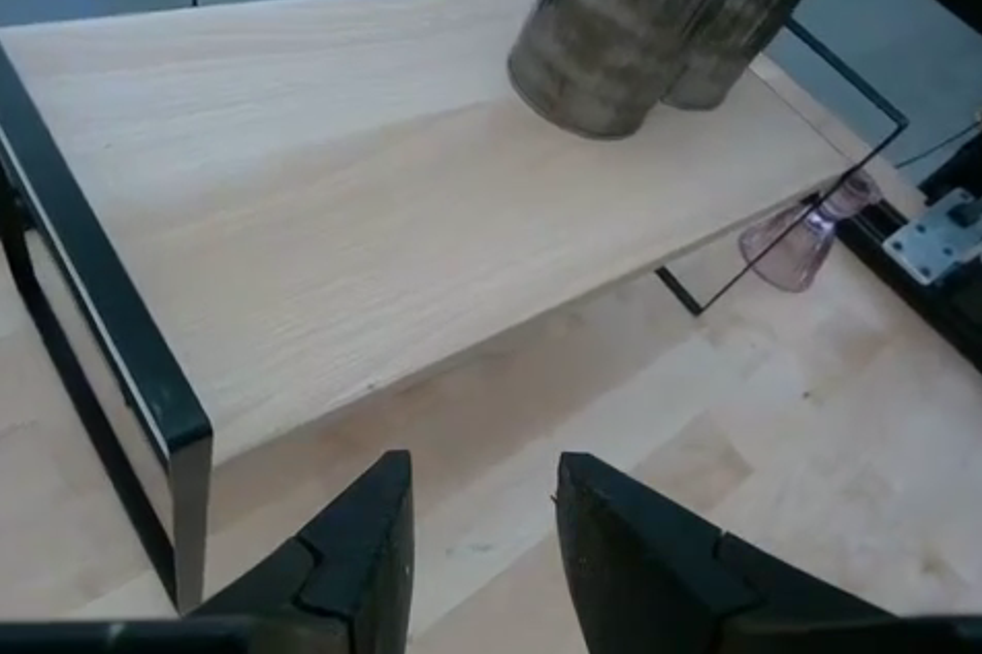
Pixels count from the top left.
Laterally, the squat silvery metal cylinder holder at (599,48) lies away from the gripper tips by seven centimetres to the right.
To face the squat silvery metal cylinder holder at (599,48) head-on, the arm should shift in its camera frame up.
